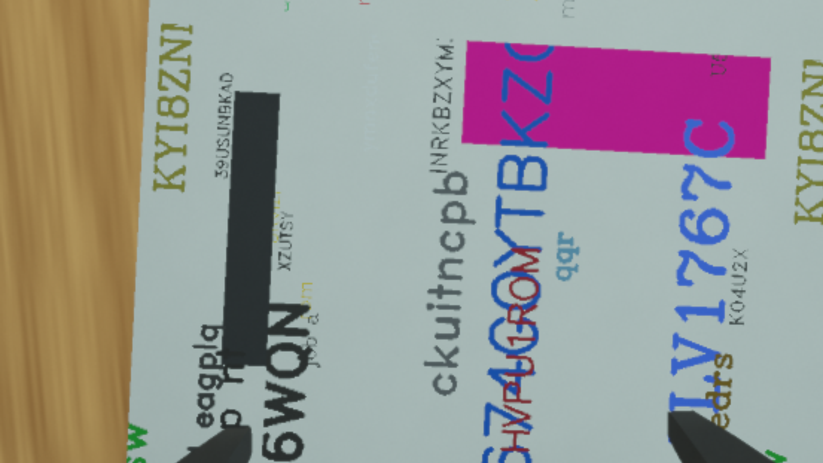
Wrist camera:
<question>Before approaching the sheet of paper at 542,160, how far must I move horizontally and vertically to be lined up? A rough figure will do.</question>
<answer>right 2 cm / up 5 cm</answer>
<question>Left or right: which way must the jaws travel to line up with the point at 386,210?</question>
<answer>left</answer>
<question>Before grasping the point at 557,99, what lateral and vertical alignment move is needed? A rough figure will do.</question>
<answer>right 2 cm / up 6 cm</answer>
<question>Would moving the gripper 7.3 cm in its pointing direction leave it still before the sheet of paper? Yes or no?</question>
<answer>no</answer>
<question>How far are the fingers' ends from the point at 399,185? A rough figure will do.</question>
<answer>6 cm</answer>
